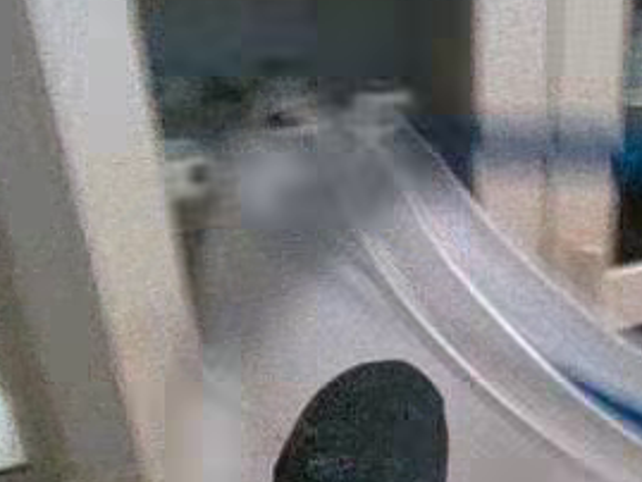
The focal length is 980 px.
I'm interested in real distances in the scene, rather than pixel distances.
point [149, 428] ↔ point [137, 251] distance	15 cm
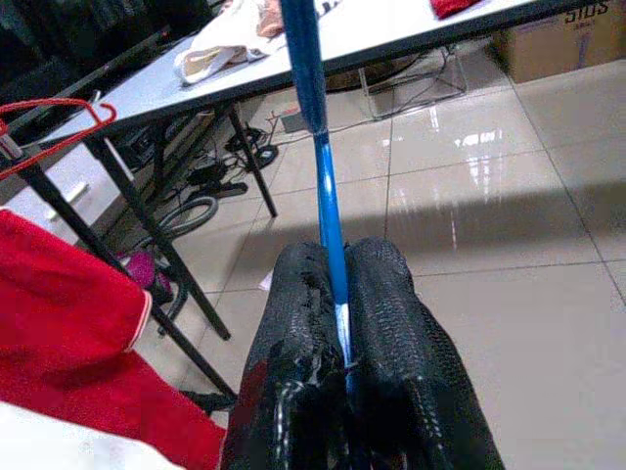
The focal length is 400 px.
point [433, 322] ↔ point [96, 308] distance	49 cm
